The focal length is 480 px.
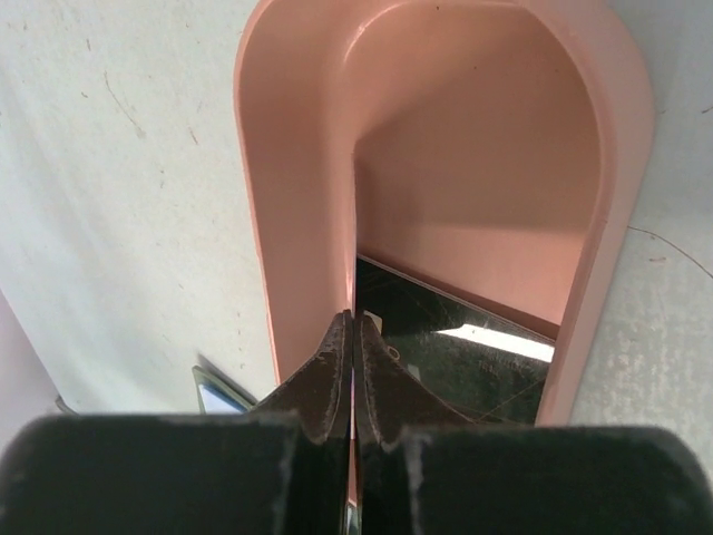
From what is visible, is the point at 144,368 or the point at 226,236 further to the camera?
the point at 144,368

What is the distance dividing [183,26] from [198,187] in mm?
77

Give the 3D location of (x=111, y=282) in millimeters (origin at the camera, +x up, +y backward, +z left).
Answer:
(-12, -395, 202)

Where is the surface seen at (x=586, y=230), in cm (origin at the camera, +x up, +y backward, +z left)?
(1.0, -12.9, -6.2)

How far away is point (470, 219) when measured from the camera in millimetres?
150

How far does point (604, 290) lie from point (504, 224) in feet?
0.11

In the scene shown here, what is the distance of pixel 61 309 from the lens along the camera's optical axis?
544mm

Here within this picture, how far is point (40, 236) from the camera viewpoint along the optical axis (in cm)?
46.6

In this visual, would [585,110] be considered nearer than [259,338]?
Yes

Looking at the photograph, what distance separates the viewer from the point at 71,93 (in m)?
0.29

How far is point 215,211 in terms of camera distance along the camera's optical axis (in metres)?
0.25

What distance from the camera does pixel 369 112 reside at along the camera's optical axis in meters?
0.16

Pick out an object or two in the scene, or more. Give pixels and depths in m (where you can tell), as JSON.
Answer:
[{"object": "black credit card", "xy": [428, 373]}, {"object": "scuffed pale desk", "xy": [105, 167], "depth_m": 0.307}, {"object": "salmon-pink oval tray", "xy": [619, 167], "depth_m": 0.105}]

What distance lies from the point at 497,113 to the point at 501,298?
5.6cm

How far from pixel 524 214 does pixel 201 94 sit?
5.96 inches

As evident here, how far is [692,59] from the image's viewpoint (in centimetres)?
10.1

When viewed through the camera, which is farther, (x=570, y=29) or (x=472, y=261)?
(x=472, y=261)

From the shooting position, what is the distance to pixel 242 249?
24.6 centimetres
